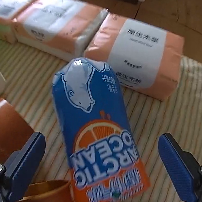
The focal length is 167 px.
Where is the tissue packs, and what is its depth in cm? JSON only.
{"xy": [135, 56], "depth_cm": 18.0}
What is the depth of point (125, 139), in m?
0.13
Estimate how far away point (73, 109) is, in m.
0.13
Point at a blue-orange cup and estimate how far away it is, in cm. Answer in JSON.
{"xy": [100, 134], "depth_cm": 12.2}
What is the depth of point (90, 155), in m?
0.12
